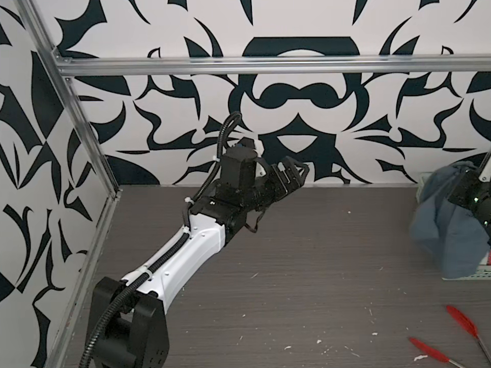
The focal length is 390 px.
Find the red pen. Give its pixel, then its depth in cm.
(465, 322), 92.7 cm
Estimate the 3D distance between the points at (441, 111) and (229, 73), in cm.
59.5
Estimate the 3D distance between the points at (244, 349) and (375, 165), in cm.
70.0
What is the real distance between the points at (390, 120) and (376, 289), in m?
0.486
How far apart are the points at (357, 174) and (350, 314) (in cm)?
50.0
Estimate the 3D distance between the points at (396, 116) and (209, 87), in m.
0.526
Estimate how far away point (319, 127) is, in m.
1.128
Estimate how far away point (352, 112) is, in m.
1.084
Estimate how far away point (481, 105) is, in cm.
106.0
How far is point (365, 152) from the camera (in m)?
1.196
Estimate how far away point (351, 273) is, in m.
1.029
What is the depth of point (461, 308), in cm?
94.6
